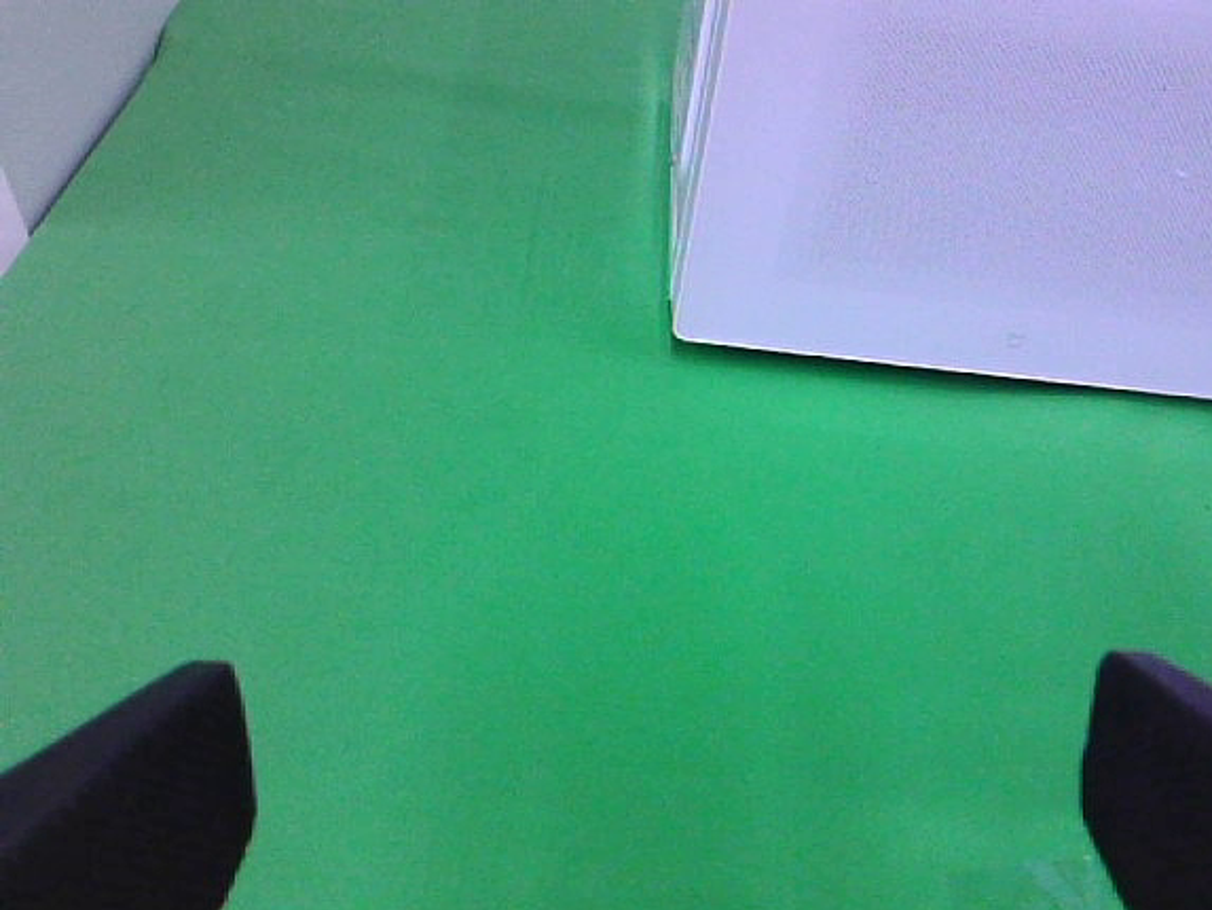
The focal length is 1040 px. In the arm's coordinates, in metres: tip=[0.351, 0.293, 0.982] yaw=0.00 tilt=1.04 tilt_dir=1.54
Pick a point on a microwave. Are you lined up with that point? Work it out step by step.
Microwave: at (1016, 189)
Spot straight below the gripper: below the picture
Error right in the picture: about 0.160 m
Error up in the picture: about 0.323 m
Picture right, in the arm's axes = (cos(yaw), sin(yaw)) = (cos(0.00), sin(0.00)) = (1.000, 0.000)
Picture up, in the arm's axes = (-sin(yaw), cos(yaw)) = (0.000, 1.000)
Move = error right * picture right + error up * picture up = 0.160 * (1.000, 0.000) + 0.323 * (0.000, 1.000) = (0.160, 0.323) m
Goal = tip + move = (0.351, 0.293) + (0.160, 0.323) = (0.511, 0.616) m
Distance to move = sqrt(0.160^2 + 0.323^2) = 0.360 m
Lined up (within 0.02 m)? 0.360 >= 0.02, so no
